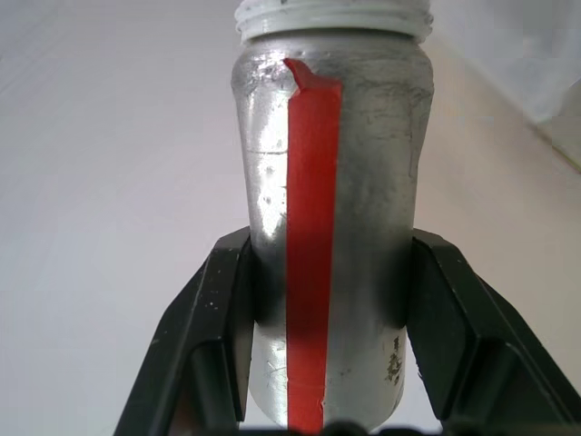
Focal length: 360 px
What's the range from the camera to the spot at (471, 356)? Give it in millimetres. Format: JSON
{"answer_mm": 62}
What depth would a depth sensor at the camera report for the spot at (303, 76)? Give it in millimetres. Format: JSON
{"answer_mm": 63}
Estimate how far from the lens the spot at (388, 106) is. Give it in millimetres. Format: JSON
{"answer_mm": 66}
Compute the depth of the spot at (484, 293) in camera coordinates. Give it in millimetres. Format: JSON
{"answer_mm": 67}
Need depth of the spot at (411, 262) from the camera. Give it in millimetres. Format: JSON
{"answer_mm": 84}
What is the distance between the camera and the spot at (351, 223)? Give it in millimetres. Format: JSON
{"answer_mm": 70}
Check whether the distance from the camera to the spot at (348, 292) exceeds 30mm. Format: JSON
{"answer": true}
